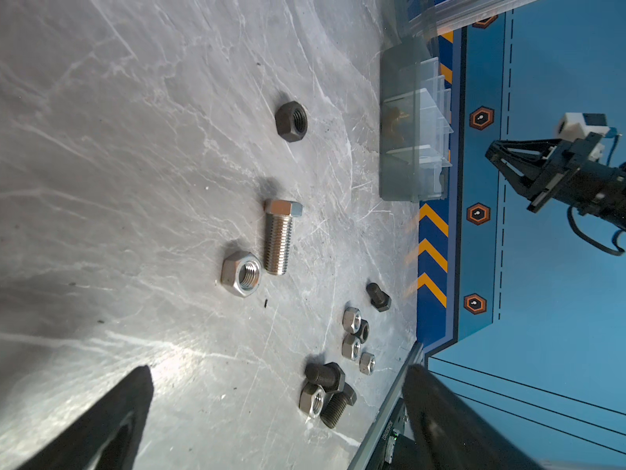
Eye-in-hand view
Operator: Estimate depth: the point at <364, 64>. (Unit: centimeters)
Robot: 32.7 cm.
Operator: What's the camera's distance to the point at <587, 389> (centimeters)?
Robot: 60.1 cm.
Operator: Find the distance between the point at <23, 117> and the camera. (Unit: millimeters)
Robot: 78 mm.
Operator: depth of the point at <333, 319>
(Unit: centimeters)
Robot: 29.0 cm.
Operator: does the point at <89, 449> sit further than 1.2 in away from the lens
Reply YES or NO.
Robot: YES.
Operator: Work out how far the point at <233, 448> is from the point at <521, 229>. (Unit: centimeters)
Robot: 67.9 cm.
